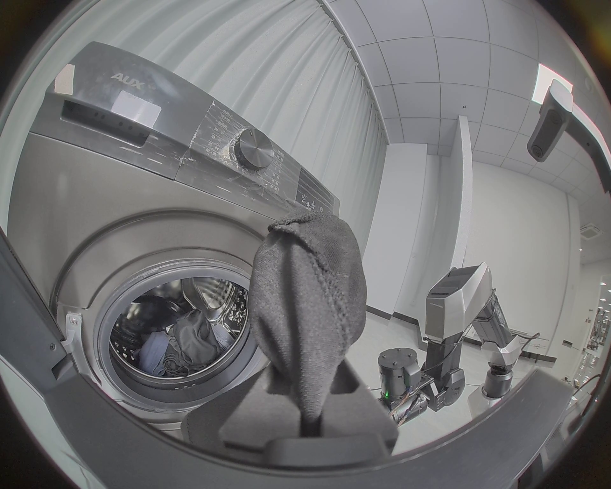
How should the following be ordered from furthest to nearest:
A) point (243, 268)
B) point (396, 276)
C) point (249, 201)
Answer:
point (396, 276)
point (243, 268)
point (249, 201)

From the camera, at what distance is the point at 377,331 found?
1.59 metres

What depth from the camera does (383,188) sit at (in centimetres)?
243.2

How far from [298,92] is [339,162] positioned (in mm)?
681

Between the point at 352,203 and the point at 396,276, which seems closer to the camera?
the point at 352,203

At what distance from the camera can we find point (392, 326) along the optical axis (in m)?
1.84

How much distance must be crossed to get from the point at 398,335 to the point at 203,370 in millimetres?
1986

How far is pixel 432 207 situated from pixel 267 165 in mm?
2827

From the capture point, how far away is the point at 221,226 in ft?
0.72

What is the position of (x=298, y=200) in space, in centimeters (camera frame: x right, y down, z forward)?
(-1.2, -8.1, 30.6)

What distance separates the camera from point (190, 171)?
0.16m

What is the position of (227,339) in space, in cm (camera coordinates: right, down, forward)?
(-25.8, 31.9, 47.3)

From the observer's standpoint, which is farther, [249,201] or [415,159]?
[415,159]

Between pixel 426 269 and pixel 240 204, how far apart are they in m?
2.65

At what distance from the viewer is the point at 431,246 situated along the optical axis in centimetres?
206.8

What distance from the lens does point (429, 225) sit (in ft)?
6.99

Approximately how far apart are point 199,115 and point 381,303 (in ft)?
8.46

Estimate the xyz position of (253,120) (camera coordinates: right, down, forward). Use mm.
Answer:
(-269, -637, 712)

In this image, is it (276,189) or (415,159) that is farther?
(415,159)

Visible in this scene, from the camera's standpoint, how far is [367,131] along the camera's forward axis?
1757mm

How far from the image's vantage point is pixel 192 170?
16.2cm

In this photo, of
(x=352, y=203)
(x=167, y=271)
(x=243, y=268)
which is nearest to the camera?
(x=167, y=271)

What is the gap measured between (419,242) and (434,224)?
1.197ft
